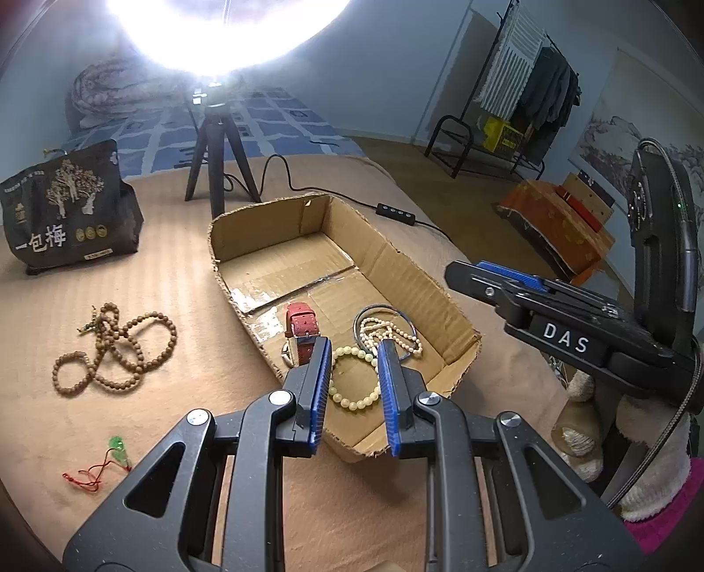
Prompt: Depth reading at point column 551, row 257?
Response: The depth is 129.4 cm.

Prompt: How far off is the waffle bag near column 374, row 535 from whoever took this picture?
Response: This image doesn't seem to have a waffle bag in it.

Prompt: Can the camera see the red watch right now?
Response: Yes.

